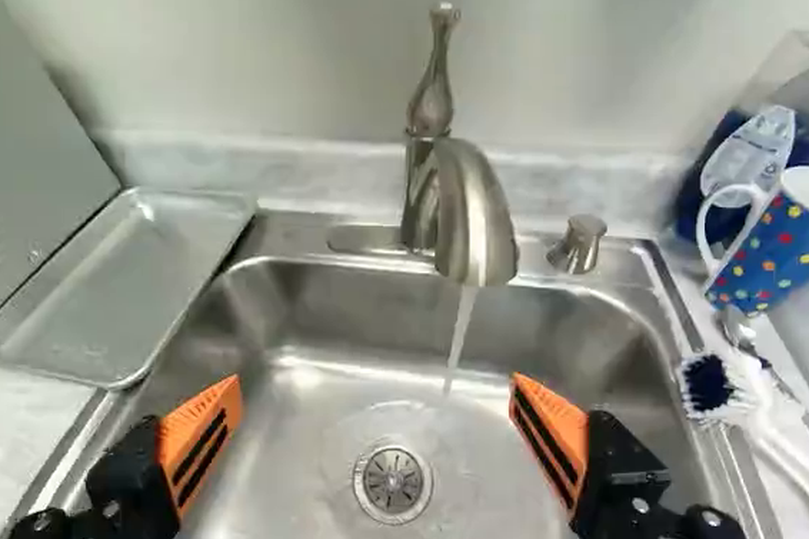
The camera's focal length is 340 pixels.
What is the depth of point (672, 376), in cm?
34.1
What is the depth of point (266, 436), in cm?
52.8
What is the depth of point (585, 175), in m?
0.433
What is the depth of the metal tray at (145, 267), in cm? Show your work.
True size ~ 32.0 cm
Edge pixels: (40, 373), (219, 194)
Size in pixels = sqrt((219 - 40)**2 + (373 - 194)**2) = 253 px
Distance = focal length * true size / size in pixels = 340 * 32.0 / 253 = 43.0 cm
